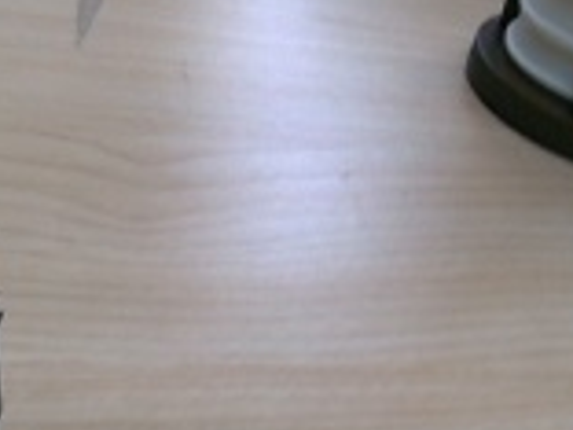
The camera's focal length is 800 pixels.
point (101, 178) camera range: 21.1 cm
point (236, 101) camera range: 25.6 cm
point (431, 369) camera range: 17.8 cm
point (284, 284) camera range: 19.1 cm
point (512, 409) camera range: 17.3 cm
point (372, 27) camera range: 32.3 cm
